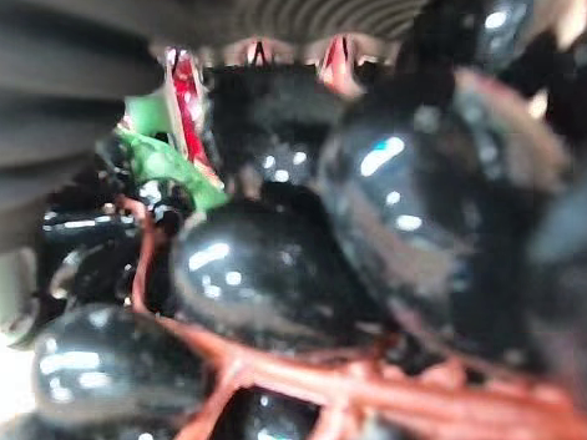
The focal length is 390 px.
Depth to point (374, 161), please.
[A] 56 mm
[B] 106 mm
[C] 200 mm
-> A
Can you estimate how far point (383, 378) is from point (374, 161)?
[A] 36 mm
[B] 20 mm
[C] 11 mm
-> A
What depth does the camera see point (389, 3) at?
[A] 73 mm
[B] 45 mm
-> A
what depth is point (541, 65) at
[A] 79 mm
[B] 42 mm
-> A
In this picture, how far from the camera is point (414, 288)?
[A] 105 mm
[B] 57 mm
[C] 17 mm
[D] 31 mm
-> B
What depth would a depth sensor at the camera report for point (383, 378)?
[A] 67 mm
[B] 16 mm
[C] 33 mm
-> A
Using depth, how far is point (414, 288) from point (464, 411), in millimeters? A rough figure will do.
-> 23 mm
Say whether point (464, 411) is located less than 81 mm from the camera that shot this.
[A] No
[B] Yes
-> B
